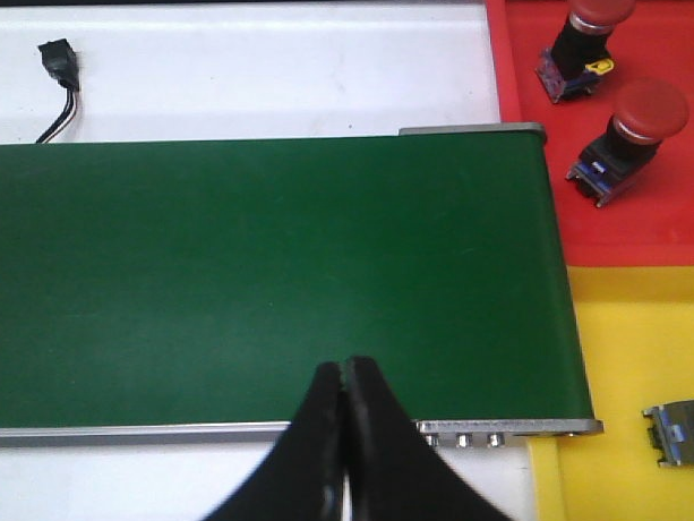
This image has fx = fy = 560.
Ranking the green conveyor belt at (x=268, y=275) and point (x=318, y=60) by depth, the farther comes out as point (x=318, y=60).
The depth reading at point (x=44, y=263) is 11 inches.
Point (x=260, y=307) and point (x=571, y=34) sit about 10 inches from each other.
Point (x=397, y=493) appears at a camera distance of 3 inches.
